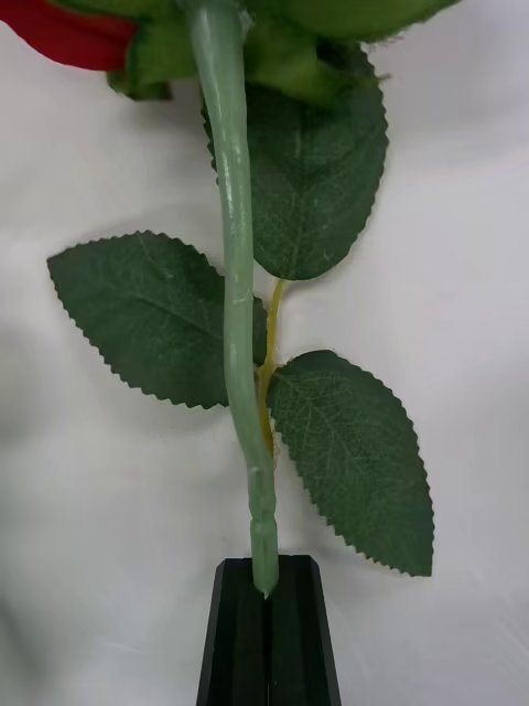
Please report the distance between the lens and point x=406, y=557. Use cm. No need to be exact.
Looks like 10 cm.
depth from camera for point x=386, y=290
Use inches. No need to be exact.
Approximately 4 in.
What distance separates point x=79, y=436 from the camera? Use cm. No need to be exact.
Estimated at 11 cm.
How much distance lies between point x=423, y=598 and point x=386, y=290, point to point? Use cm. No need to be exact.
About 7 cm, straight-line.
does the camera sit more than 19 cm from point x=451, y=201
No
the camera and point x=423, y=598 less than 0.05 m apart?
No
